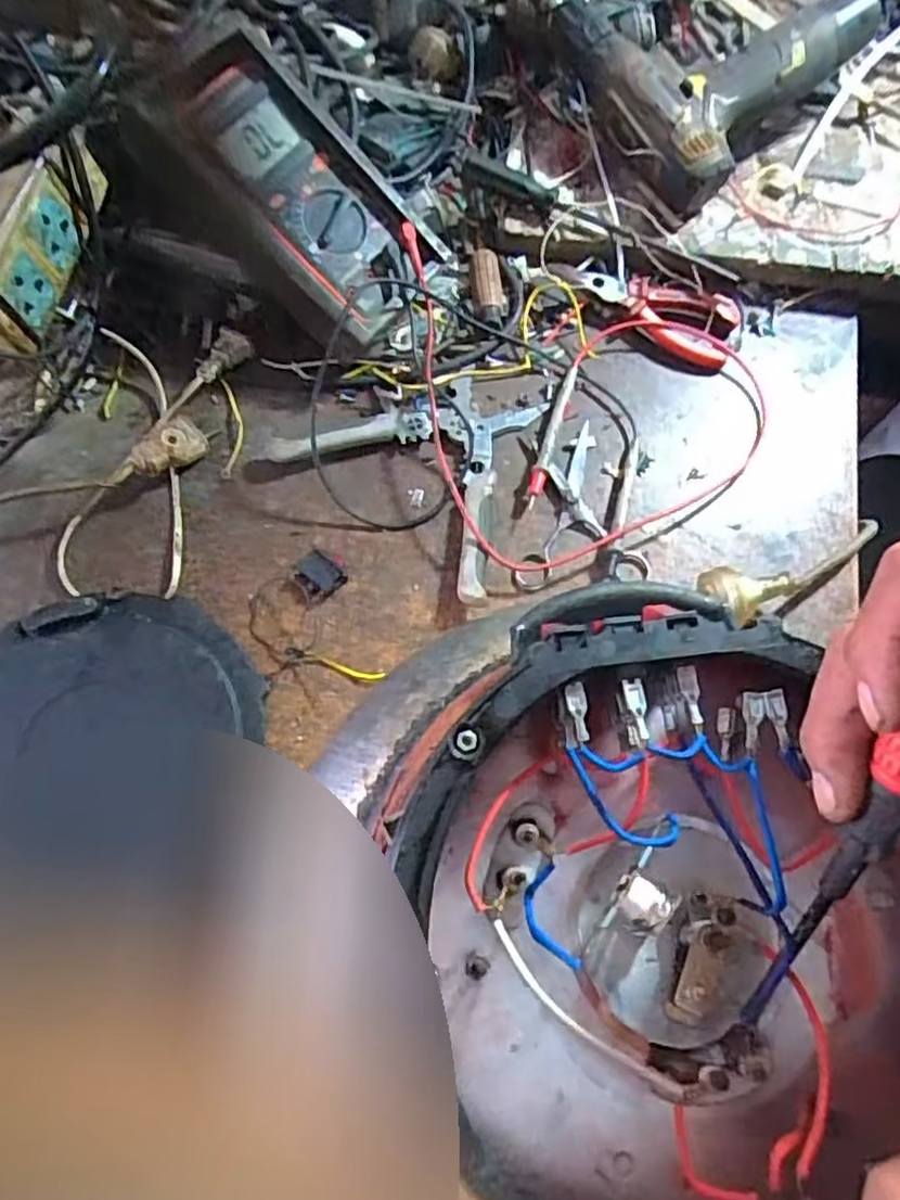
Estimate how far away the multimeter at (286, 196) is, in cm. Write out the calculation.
Opposite edges: (216, 74), (379, 326)
Real size parallel to the image plane ≈ 20.1 cm
Size in the image = √((379 − 216)² + (326 − 74)²) = 300 px
Focal length ≈ 730 px
Distance = focal length × real size / size in the image = 730 × 20.1 / 300 = 48.9 cm
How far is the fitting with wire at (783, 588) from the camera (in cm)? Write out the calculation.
Opposite edges: (695, 588), (878, 530)
Real size parallel to the image plane ≈ 12.5 cm
Size in the image = √((878 − 695)² + (588 − 530)²) = 192 px
Distance = focal length × real size / size in the image = 730 × 12.5 / 192 = 47.5 cm
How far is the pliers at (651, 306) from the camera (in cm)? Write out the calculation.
Opposite edges: (551, 273), (740, 312)
Real size parallel to the image plane ≈ 14.1 cm
Size in the image = √((740 − 551)² + (312 − 273)²) = 193 px
Distance = focal length × real size / size in the image = 730 × 14.1 / 193 = 53.3 cm
